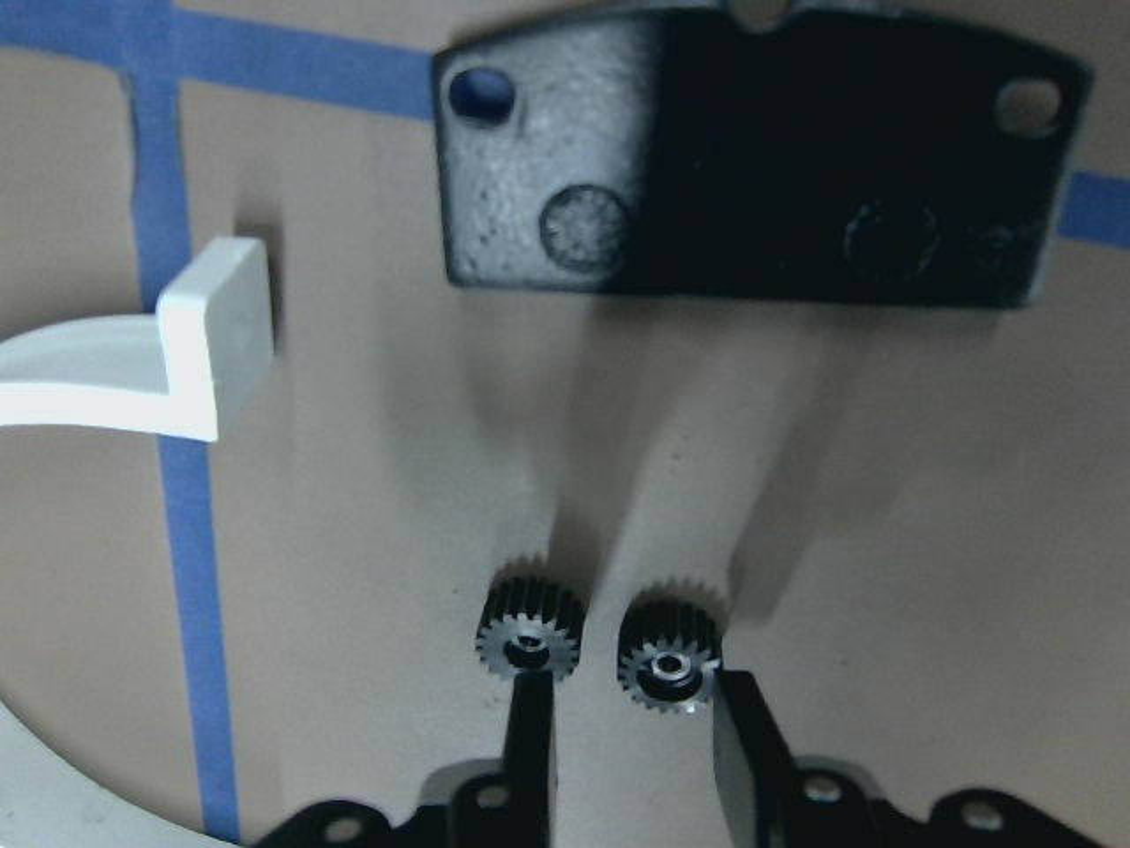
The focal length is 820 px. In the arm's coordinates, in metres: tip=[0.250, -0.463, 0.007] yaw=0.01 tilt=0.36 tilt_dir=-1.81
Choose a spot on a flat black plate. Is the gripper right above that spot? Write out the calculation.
Flat black plate: pixel (761, 168)
Spot straight below the gripper: (634, 686)
Gap right in the image ≈ 0.017 m
Gap up in the image ≈ 0.104 m
Image right, in the arm's axes = (cos(yaw), sin(yaw)) = (cos(0.01), sin(0.01)) = (1.000, 0.010)
Image up, in the arm's axes = (-sin(yaw), cos(yaw)) = (-0.010, 1.000)
Move = gap right × image right + gap up × image up = 0.017 × (1.000, 0.010) + 0.104 × (-0.010, 1.000) = (0.016, 0.104) m
Target = tip + move = (0.250, -0.463) + (0.016, 0.104) = (0.266, -0.359) m
Distance to move = √(0.016² + 0.104²) = 0.105 m
Lined up (within 0.02 m)? 0.105 ≥ 0.02, so no
